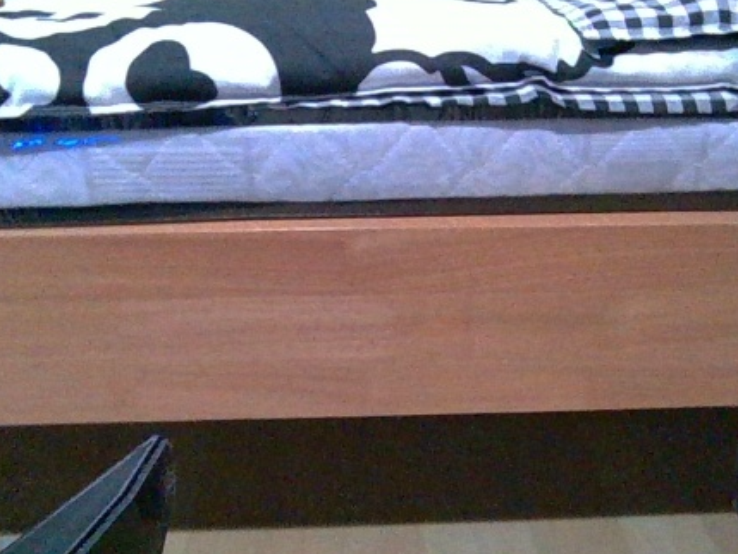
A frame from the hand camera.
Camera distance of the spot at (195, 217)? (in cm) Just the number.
46.6
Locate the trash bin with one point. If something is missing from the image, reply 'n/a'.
n/a
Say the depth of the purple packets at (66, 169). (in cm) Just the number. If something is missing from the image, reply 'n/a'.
n/a
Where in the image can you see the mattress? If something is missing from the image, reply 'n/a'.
(393, 164)
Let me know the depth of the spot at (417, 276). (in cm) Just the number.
47.1
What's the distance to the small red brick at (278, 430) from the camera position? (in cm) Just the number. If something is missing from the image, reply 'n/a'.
n/a
